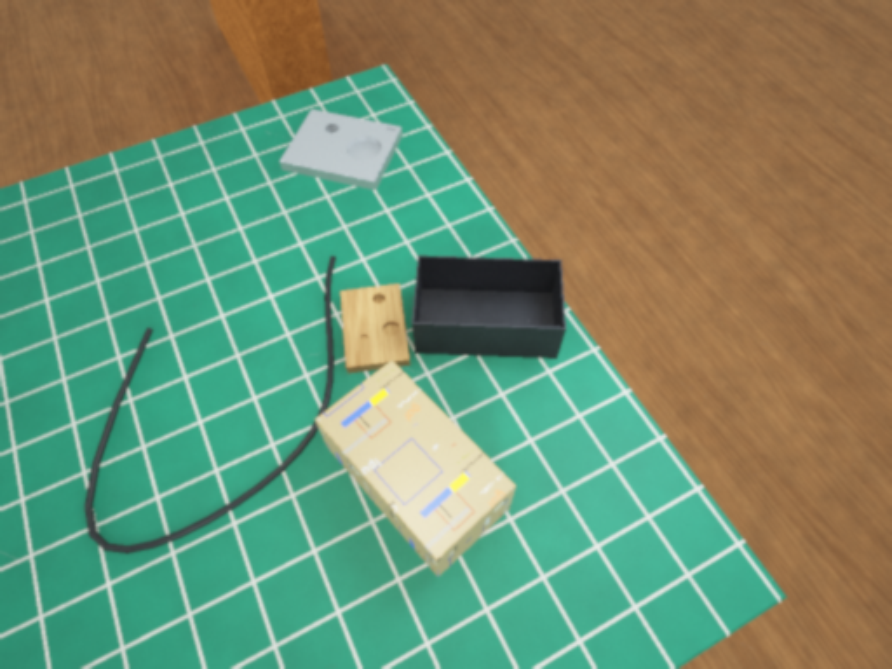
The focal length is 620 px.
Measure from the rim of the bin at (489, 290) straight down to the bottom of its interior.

~0.051 m

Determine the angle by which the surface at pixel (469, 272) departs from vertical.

~0°

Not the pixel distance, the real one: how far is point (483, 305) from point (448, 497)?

~0.220 m

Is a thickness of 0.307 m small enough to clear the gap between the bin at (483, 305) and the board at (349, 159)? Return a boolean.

false

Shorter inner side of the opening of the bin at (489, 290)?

~0.072 m

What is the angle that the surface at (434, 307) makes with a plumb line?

~90°

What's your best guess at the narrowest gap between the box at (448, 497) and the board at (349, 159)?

~0.254 m

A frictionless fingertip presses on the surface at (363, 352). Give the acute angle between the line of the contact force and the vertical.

~0°

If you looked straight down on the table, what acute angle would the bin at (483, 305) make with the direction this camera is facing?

~87°

